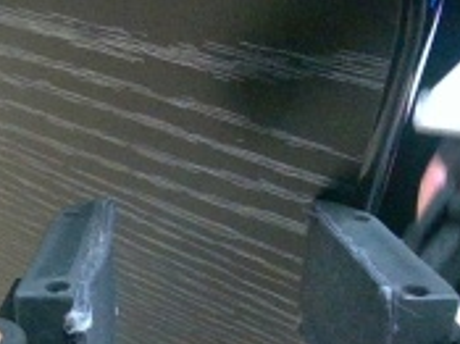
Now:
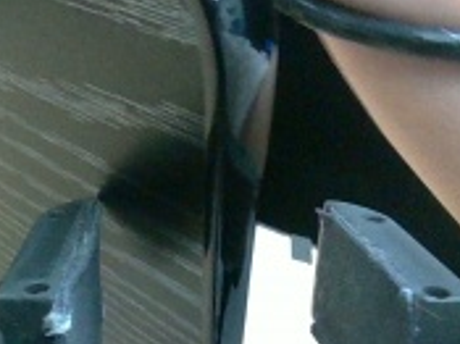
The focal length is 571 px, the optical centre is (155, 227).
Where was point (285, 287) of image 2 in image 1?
hidden
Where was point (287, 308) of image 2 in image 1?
hidden
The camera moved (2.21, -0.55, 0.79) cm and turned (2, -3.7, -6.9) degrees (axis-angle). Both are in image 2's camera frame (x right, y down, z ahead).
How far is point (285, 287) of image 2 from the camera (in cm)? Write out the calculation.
In image 1: hidden, so can't triangulate
Depth ≈ 49.2 cm
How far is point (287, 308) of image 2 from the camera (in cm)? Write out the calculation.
In image 1: hidden, so can't triangulate
Depth ≈ 46.6 cm
